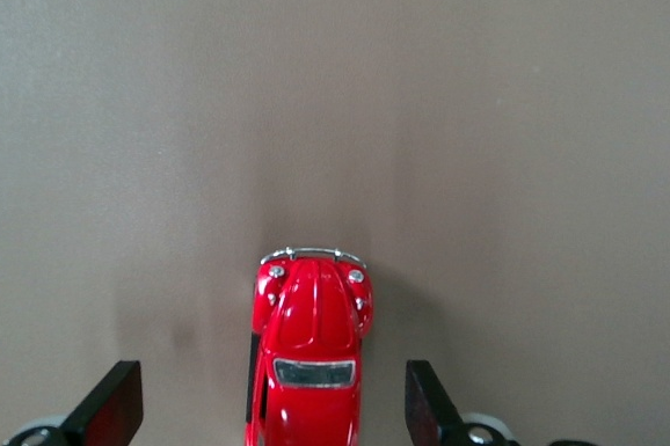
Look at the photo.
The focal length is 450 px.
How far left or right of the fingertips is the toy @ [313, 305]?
right by 1.5 centimeters
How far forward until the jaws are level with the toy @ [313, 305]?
1.2 centimeters
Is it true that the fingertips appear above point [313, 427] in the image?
yes
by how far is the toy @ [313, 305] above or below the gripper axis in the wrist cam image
up by 2.1 centimeters
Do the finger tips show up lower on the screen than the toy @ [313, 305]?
yes
